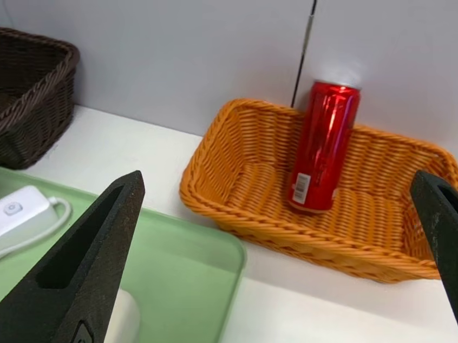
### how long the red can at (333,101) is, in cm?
14.4 centimetres

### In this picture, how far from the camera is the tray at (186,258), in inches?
15.7 inches

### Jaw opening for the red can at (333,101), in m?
0.055 metres

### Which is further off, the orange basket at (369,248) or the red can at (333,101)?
the red can

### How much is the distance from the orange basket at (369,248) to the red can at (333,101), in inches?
6.3 inches

